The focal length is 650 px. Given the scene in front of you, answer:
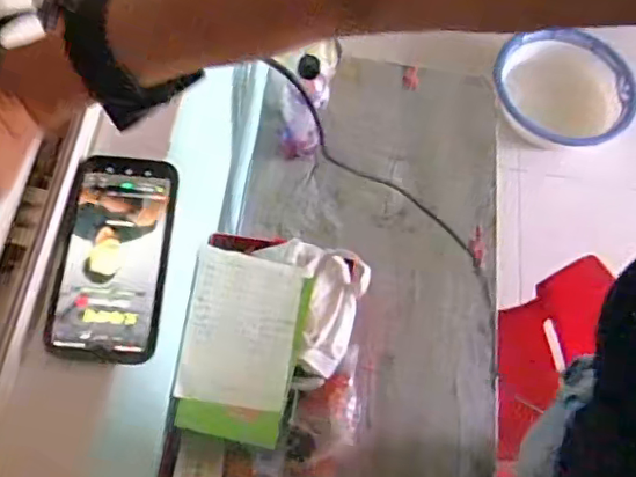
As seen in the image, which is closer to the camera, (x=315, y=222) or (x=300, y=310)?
(x=300, y=310)

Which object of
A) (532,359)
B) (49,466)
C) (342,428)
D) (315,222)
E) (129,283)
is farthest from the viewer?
(532,359)

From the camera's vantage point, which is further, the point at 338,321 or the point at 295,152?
the point at 295,152

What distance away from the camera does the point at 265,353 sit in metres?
0.811

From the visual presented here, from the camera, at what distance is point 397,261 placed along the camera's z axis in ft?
3.336

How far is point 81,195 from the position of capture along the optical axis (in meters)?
0.518

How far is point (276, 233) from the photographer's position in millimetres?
1015

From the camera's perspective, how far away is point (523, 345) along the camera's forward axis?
47.96 inches

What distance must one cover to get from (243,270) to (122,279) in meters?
0.333

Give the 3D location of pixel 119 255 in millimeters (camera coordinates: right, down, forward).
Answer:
(-154, 13, 501)

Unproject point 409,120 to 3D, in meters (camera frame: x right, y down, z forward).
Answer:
(0.155, -0.199, 1.111)

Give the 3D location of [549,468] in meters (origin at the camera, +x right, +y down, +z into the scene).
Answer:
(0.178, 0.177, 0.509)

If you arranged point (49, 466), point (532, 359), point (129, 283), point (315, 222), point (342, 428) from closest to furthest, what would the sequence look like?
point (129, 283) < point (49, 466) < point (342, 428) < point (315, 222) < point (532, 359)

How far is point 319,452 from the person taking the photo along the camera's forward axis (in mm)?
808

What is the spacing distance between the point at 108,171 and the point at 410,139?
68.7 cm

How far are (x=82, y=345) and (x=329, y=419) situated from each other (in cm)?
42.0

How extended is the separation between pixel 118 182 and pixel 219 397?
1.149 ft

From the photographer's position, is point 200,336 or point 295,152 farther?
point 295,152

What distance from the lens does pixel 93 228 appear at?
1.658 feet

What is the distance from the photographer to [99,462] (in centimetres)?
75.7

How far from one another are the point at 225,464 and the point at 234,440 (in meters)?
0.032

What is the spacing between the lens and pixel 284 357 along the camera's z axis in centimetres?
81.4

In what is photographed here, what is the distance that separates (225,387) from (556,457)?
0.404 m
